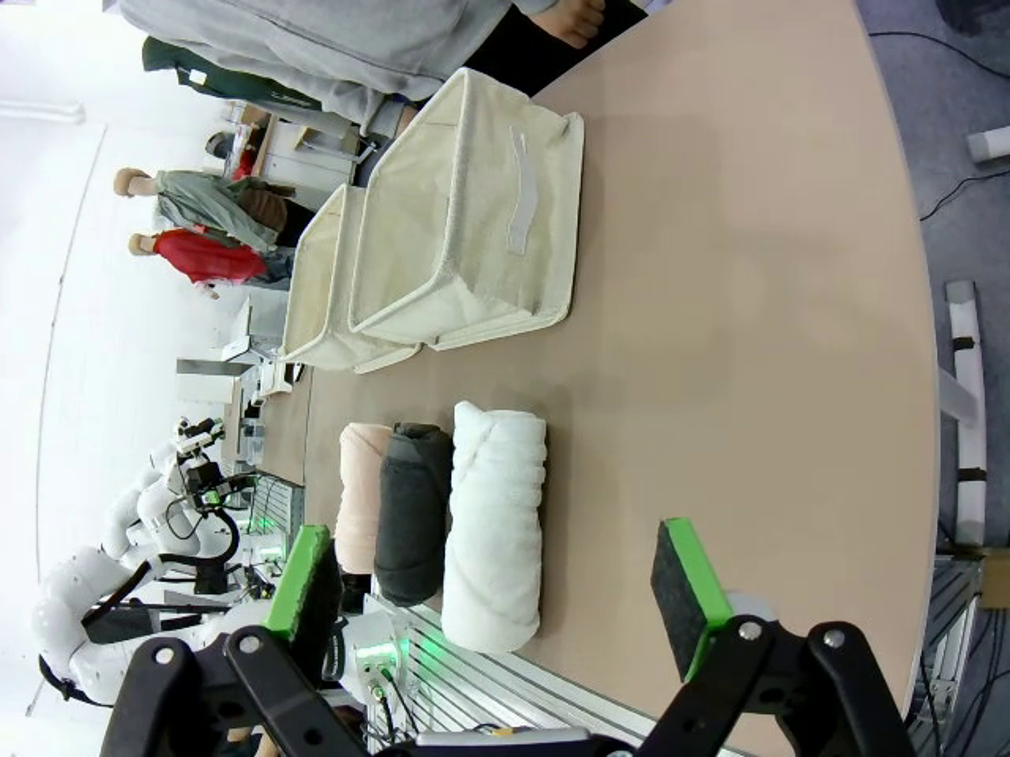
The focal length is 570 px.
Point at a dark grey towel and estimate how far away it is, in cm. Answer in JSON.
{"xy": [415, 480], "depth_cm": 61.4}
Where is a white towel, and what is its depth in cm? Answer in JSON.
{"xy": [493, 548], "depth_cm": 45.8}
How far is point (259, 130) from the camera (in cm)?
363.3
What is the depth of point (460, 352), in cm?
68.2
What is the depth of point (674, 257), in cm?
41.2
